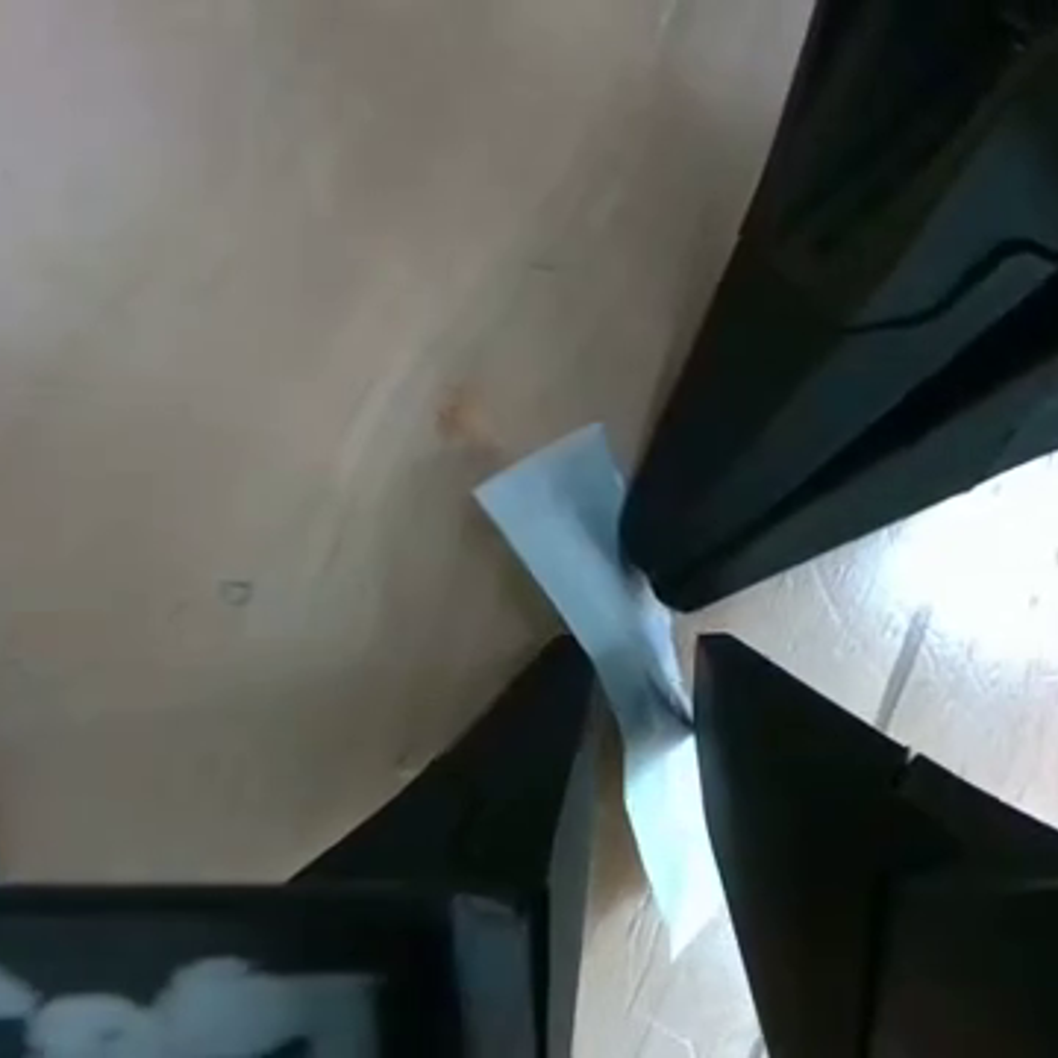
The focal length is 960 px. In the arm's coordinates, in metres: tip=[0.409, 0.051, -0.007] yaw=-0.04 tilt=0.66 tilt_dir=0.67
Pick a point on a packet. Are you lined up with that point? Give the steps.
Packet: pixel (551, 504)
Spot straight below the gripper: (636, 684)
Offset right in the picture ≈ -0.013 m
Offset up in the picture ≈ 0.021 m
Picture right, in the arm's axes = (cos(yaw), sin(yaw)) = (cos(-0.04), sin(-0.04)) = (0.999, -0.040)
Picture up, in the arm's axes = (-sin(yaw), cos(yaw)) = (0.040, 0.999)
Move = offset right × picture right + offset up × picture up = -0.013 × (0.999, -0.040) + 0.021 × (0.040, 0.999) = (-0.012, 0.021) m
Goal = tip + move = (0.409, 0.051) + (-0.012, 0.021) = (0.397, 0.072) m
Distance to move = √((-0.012)² + 0.021²) = 0.024 m
Lined up (within 0.02 m)? 0.024 ≥ 0.02, so no
